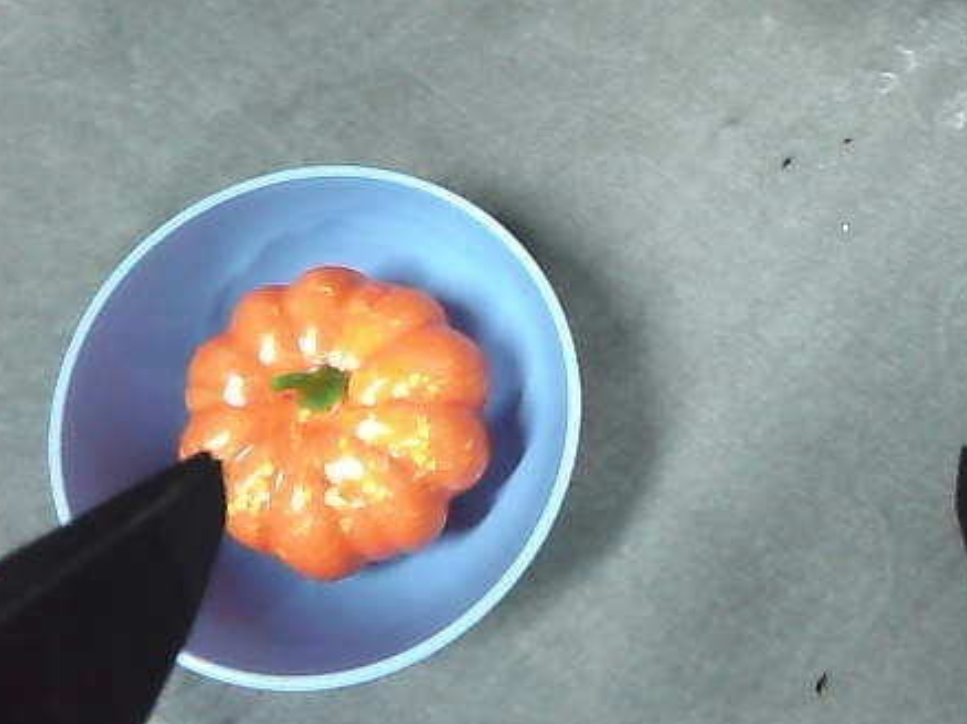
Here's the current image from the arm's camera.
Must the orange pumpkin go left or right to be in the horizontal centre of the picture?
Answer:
right
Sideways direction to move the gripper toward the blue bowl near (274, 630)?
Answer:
left
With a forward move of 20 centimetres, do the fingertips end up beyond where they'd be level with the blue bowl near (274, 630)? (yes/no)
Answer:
yes
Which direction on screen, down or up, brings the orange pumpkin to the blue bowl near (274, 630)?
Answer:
down
